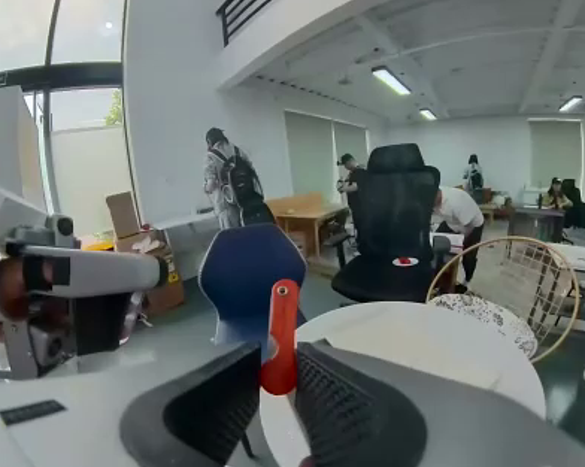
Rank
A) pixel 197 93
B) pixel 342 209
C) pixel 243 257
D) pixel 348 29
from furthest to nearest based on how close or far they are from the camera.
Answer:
pixel 342 209
pixel 197 93
pixel 348 29
pixel 243 257

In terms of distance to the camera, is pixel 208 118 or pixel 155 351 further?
pixel 208 118

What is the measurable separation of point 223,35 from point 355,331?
3.865m

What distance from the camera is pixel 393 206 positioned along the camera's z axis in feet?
4.342

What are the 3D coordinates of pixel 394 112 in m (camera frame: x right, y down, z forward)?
(2.550, -2.995, 4.978)

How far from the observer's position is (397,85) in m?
2.717

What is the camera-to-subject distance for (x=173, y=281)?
186.0 centimetres

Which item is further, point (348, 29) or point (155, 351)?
point (348, 29)

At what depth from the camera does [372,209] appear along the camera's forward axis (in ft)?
4.613

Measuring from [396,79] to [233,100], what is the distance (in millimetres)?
2233

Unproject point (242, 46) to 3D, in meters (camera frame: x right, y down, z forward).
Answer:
(-0.540, -2.093, 2.072)

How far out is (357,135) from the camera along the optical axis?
514.1cm

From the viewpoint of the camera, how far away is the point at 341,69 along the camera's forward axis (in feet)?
9.517

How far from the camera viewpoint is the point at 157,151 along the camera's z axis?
2.271m

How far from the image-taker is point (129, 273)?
12.9cm

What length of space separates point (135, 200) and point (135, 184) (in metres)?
0.197

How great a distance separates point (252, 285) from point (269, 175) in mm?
2746
